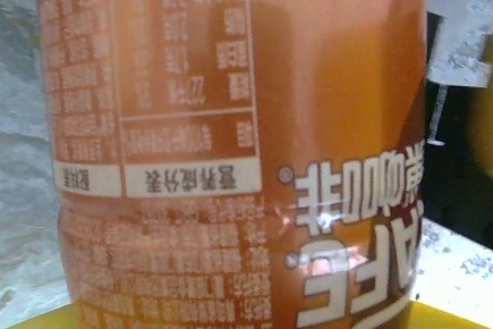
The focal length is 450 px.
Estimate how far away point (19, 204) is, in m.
0.265
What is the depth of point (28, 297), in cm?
25.7
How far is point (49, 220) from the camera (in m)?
0.277
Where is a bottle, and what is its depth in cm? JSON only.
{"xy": [230, 157], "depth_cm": 4.5}
